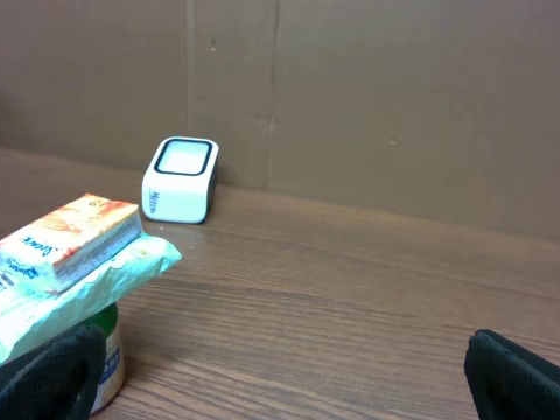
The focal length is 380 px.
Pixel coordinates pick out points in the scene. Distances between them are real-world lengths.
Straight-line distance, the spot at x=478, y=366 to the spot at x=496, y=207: 553 millimeters.
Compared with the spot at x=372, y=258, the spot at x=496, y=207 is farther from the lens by 86 millimeters.
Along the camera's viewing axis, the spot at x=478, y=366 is 88 millimeters out.
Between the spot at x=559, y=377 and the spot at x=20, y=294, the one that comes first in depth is the spot at x=559, y=377.
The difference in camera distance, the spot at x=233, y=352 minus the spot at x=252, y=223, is -215 millimeters.
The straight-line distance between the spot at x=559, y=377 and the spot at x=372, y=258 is 418 millimeters.
